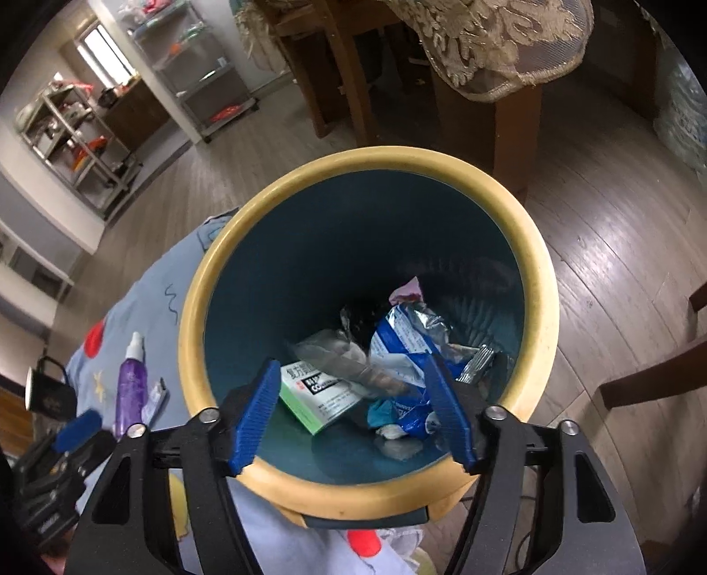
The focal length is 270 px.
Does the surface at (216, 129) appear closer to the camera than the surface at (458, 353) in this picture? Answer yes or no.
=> no
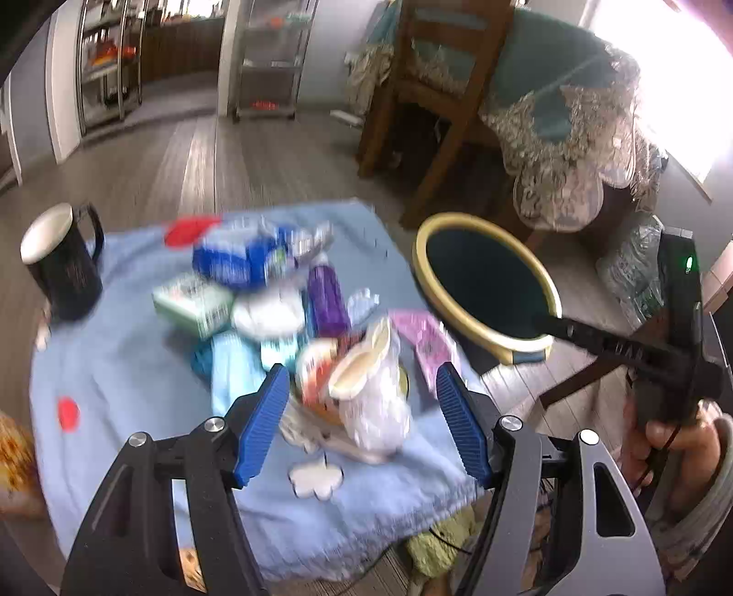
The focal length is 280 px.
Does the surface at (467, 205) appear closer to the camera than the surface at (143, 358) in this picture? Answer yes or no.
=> no
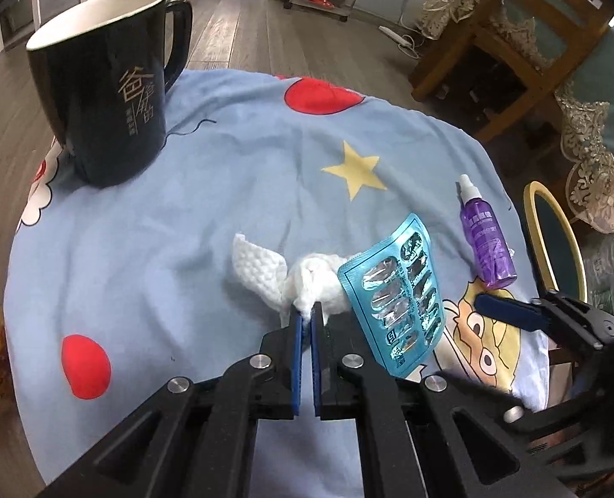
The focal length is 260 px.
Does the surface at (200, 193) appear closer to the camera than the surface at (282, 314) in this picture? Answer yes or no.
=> no
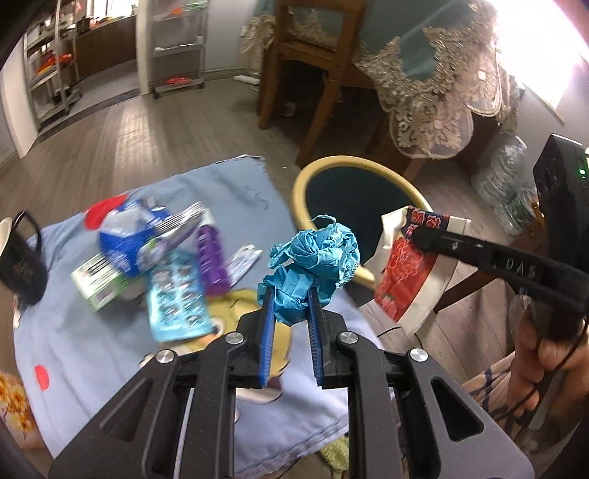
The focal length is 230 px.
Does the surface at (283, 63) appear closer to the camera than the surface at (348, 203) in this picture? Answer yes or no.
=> no
